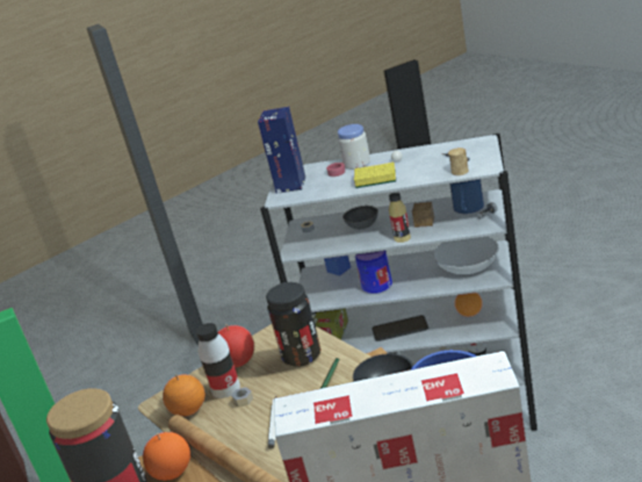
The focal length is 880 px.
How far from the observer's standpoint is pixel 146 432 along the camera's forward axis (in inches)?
109.60

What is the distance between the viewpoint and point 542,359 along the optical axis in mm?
2697

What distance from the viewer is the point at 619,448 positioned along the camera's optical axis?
7.563 ft

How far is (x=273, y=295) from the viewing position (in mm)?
1282

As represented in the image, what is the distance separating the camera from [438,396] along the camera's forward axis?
750 millimetres

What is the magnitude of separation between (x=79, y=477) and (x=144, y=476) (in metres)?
0.10

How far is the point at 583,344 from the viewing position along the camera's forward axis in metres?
2.72

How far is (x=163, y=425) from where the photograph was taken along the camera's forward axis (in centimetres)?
125.8

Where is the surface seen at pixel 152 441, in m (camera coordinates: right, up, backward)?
(-0.221, -0.264, -1.143)

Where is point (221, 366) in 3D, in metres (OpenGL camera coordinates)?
(-0.144, -0.181, -1.262)

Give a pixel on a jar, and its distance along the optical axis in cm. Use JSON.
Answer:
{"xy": [293, 324], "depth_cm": 127.4}

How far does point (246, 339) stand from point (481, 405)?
0.63m

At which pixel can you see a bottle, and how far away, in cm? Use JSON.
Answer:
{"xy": [216, 361], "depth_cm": 125.7}

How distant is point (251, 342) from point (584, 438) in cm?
136.9

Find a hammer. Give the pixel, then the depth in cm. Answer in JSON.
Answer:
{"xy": [247, 475], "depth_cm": 109.6}

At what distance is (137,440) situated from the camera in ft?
9.04
